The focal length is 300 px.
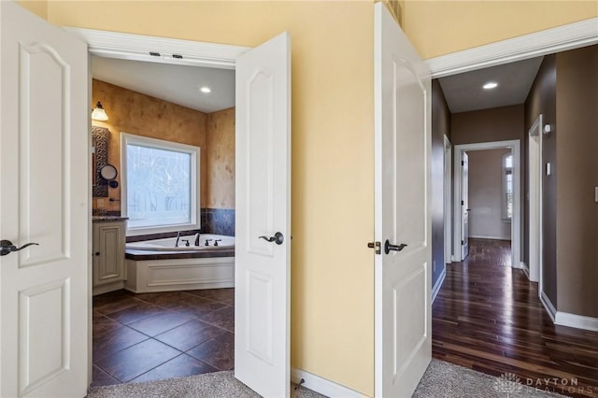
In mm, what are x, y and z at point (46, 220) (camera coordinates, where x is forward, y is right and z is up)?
(1556, -1296, -113)

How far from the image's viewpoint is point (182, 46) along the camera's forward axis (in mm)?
1896

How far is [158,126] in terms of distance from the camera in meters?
4.61

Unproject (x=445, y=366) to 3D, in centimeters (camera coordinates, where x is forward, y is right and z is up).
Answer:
(208, 100, -115)

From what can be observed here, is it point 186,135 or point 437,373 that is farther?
point 186,135

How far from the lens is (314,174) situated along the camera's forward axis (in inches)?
74.0

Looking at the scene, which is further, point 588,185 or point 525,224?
point 525,224

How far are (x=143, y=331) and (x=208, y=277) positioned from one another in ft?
4.02

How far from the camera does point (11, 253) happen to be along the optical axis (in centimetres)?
140

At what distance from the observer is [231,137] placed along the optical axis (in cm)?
512

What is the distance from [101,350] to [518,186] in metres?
5.89

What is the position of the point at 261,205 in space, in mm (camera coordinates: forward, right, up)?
(1755, -219, -35)

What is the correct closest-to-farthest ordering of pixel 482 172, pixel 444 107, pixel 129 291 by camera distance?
1. pixel 129 291
2. pixel 444 107
3. pixel 482 172

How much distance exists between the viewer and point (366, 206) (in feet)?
5.62

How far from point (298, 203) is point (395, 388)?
1121 mm

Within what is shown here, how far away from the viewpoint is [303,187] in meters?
1.92

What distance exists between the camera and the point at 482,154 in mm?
8188

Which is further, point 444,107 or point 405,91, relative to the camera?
point 444,107

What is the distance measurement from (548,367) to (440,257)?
2.03 meters

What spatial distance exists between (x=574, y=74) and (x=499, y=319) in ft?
7.69

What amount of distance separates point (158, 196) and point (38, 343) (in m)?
3.44

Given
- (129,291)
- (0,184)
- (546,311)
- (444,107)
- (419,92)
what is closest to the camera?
(0,184)

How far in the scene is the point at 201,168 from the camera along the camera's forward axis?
5.31 metres
